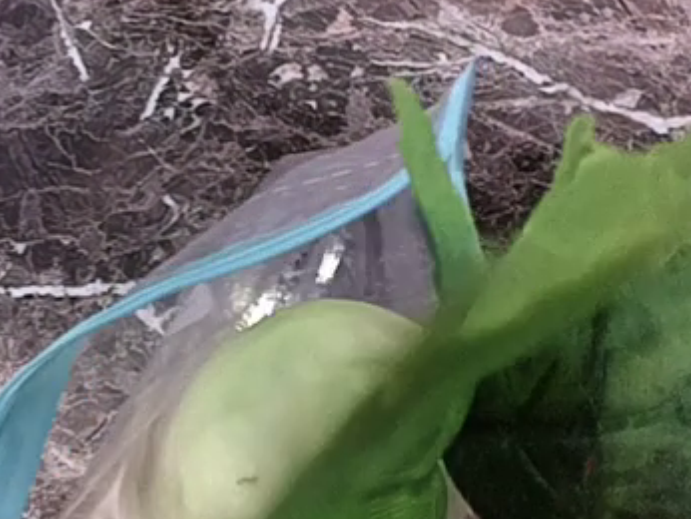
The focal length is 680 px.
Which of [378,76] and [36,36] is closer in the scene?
[378,76]

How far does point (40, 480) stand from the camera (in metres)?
0.29

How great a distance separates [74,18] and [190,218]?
0.17 metres

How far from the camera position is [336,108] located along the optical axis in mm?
303

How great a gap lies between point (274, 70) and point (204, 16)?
0.196ft

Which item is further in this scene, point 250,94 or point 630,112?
point 250,94

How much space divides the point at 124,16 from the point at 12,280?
16.2 centimetres

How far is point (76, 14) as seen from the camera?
1.223 ft

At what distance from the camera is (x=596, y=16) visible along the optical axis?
279mm

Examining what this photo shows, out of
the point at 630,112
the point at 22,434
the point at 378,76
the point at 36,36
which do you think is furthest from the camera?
the point at 36,36

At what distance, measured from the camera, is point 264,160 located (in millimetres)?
306

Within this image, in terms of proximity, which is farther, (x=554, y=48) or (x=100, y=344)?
(x=100, y=344)

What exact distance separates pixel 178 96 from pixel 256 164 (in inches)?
2.47

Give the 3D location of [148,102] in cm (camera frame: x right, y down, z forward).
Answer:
(-10.0, -8.1, 33.5)

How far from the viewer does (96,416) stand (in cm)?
29.4

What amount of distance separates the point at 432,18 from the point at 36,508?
0.30 meters

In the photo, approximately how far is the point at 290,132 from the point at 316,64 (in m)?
0.04

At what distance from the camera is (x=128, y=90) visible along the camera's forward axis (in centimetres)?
34.2

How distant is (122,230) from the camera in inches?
12.52

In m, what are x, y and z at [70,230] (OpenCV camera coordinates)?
(-0.139, -0.015, 0.327)

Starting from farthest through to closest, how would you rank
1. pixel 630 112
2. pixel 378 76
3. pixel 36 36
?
1. pixel 36 36
2. pixel 378 76
3. pixel 630 112

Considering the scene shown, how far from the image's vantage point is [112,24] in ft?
1.18

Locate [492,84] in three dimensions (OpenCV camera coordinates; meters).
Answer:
(0.064, -0.074, 0.285)
